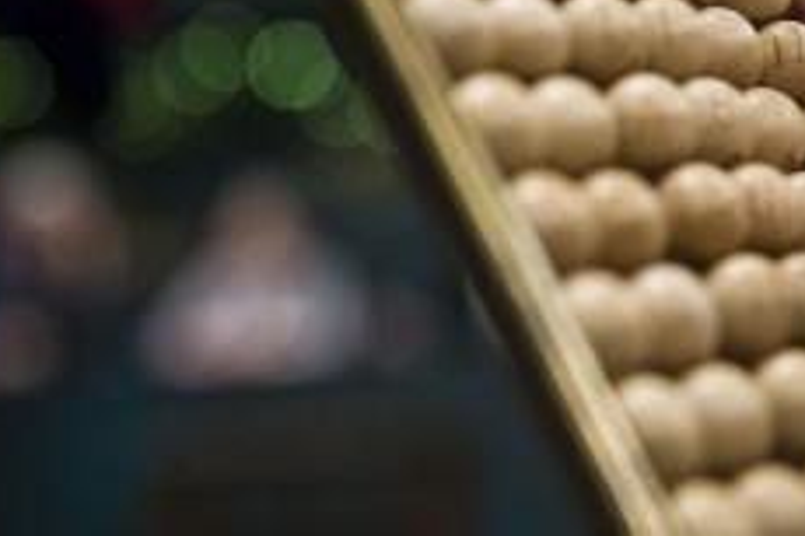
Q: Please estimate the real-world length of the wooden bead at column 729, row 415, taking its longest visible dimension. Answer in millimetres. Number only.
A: 20
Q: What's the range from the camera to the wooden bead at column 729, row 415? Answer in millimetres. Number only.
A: 652
